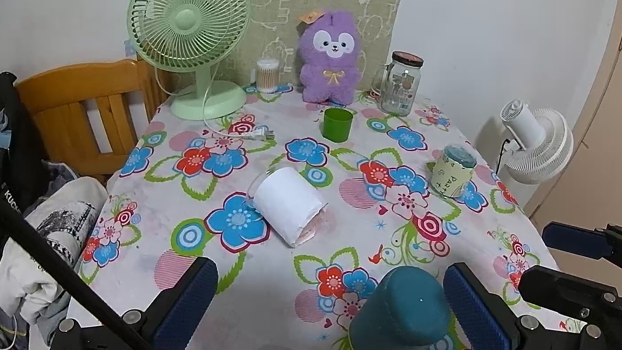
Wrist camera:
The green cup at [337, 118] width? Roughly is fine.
49 mm
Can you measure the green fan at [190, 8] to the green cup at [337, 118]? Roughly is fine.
333 mm
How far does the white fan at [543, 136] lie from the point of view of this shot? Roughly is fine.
668 mm
